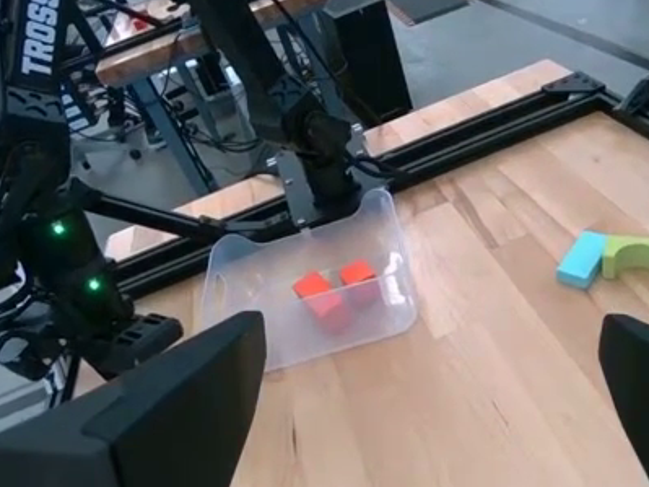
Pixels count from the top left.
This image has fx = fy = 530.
The range from the camera to the surface at (583, 447) is 0.354 m.
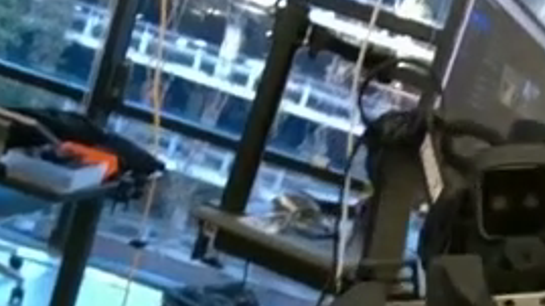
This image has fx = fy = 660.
The range from the camera to the surface at (434, 128) is 0.650 m.
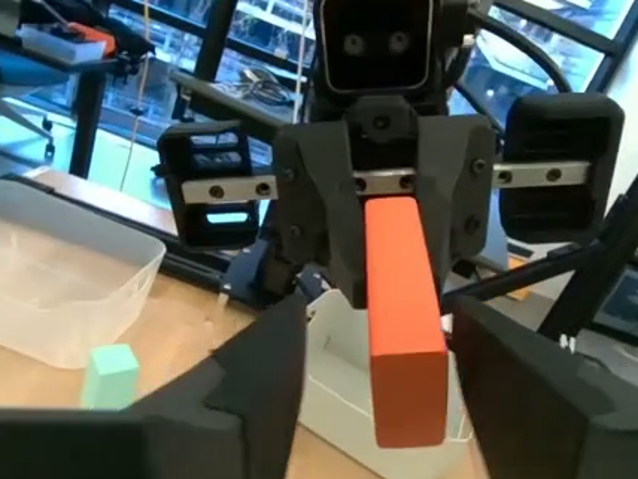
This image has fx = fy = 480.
The range from the camera to the surface at (252, 15) is 3.004 m.
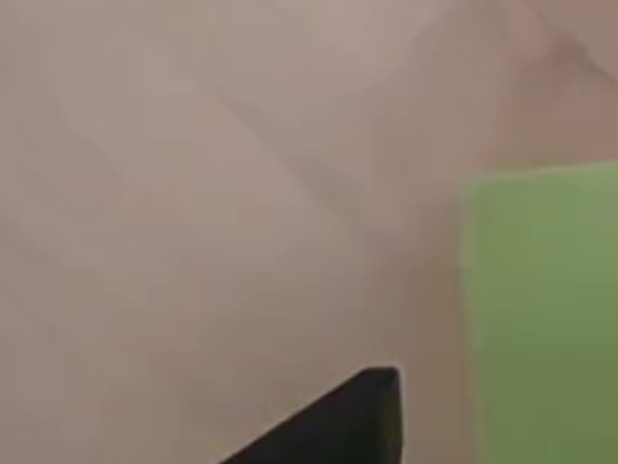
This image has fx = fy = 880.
The range from the camera to the surface at (6, 400) is 0.150 m.
